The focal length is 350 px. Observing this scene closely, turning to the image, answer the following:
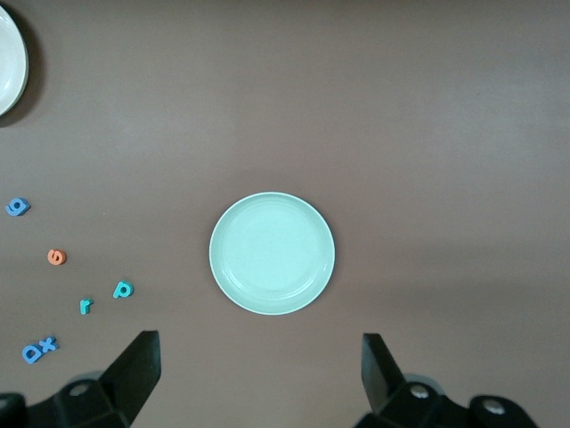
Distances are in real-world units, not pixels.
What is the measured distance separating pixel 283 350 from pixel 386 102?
1.447ft

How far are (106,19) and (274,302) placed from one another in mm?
523

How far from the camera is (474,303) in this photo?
22.29 inches

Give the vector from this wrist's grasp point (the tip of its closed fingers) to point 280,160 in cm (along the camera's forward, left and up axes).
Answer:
(38.7, 0.1, 14.8)

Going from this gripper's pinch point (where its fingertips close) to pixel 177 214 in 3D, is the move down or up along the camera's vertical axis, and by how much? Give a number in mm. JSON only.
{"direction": "up", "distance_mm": 61}

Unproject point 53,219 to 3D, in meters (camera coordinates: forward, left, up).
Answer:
(0.578, 0.395, -0.007)

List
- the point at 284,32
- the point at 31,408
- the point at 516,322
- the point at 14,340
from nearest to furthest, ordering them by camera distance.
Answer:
1. the point at 31,408
2. the point at 284,32
3. the point at 516,322
4. the point at 14,340

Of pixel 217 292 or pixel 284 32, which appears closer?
pixel 284 32

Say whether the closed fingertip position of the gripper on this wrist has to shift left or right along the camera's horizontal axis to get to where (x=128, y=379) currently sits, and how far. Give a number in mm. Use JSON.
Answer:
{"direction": "left", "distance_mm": 45}

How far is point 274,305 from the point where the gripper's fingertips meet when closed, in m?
0.413

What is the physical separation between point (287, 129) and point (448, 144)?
0.254 m

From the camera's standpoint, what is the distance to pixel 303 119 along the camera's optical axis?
0.542m

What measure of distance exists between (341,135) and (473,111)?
20.7cm

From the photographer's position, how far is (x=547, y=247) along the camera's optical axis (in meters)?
0.551

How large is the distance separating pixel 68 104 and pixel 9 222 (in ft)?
0.742

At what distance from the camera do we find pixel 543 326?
56.6cm

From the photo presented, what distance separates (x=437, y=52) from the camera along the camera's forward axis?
52.2 centimetres

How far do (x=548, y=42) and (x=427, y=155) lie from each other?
0.788 ft

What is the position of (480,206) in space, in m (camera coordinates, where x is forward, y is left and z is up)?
(0.547, -0.309, 0.014)

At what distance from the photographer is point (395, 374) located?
115 millimetres

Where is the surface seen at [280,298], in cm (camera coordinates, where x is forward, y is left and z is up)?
(56.9, 1.2, -13.6)

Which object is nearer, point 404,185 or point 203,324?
point 404,185

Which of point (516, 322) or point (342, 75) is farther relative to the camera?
point (516, 322)

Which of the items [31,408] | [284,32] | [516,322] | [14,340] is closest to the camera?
[31,408]

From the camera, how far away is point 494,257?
55.6 cm

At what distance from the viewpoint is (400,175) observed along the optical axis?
547mm

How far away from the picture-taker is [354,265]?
22.30 inches
